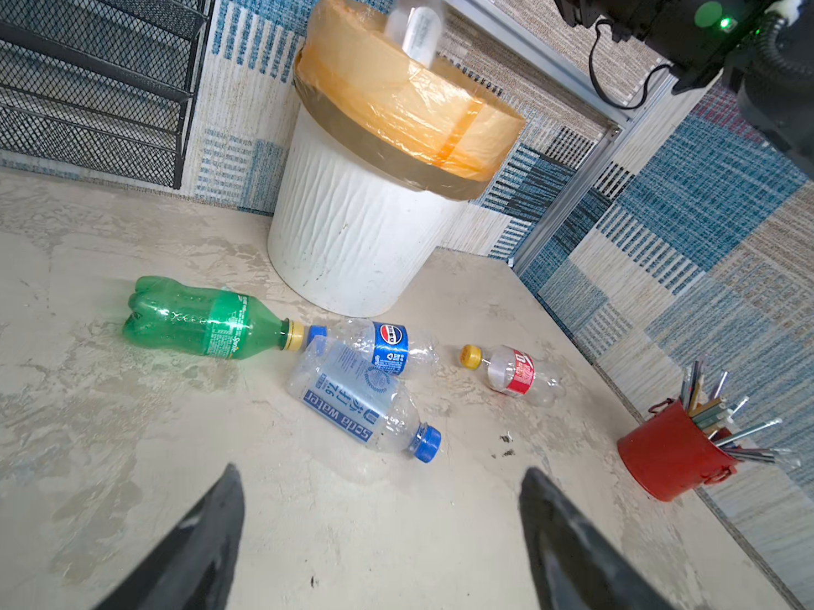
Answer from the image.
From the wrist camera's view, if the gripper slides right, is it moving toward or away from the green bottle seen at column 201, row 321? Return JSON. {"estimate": "away from"}
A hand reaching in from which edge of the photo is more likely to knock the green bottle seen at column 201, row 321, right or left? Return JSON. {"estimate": "left"}
